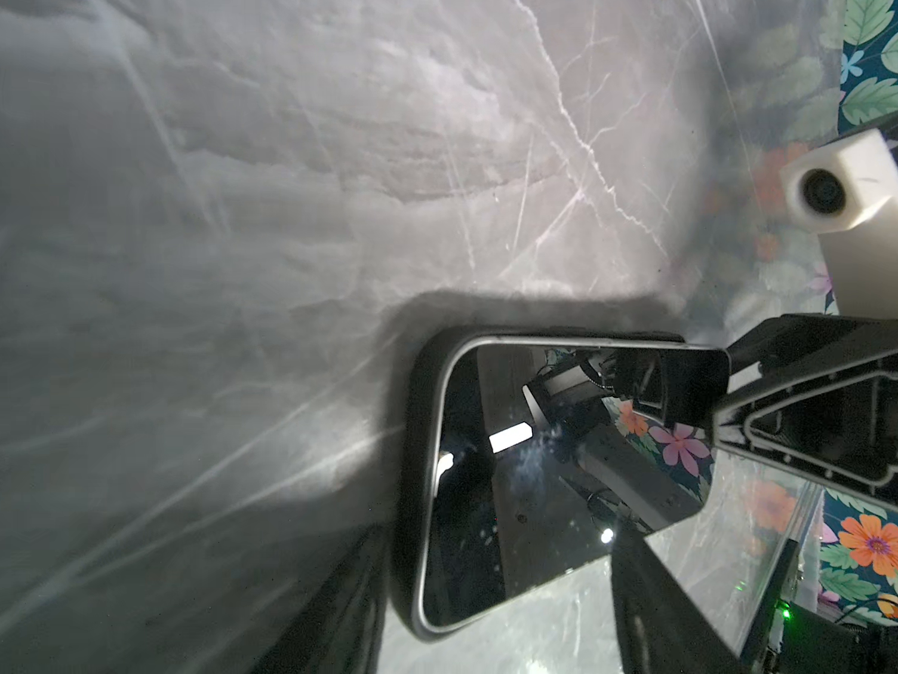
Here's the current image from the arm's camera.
To avoid the phone at pixel [544, 484], the gripper should sidestep left.
Keeping the gripper fixed, to line up with it the black case at pixel [415, 453] would have to be pushed in this view to the right.
best vertical move in the frame to get away from the black case at pixel [415, 453]: down
